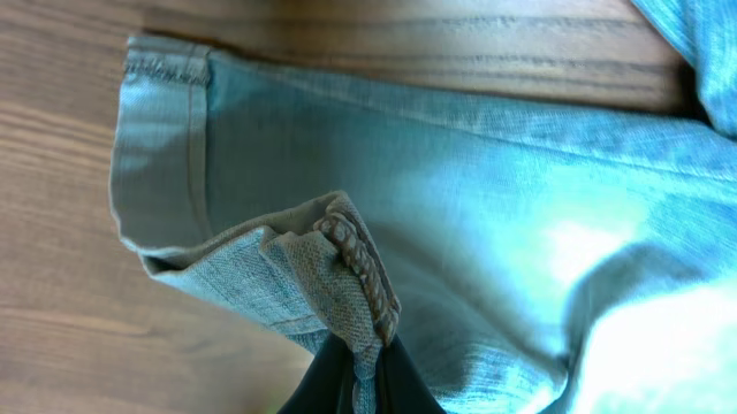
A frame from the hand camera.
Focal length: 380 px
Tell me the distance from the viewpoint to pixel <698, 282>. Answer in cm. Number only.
20.4
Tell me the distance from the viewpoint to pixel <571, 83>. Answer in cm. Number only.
15.6
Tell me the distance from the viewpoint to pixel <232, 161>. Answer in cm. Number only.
18.9
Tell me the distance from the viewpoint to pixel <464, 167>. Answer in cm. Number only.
18.2
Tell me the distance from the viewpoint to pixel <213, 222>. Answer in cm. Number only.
20.5
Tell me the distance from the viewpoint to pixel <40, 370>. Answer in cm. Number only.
31.9
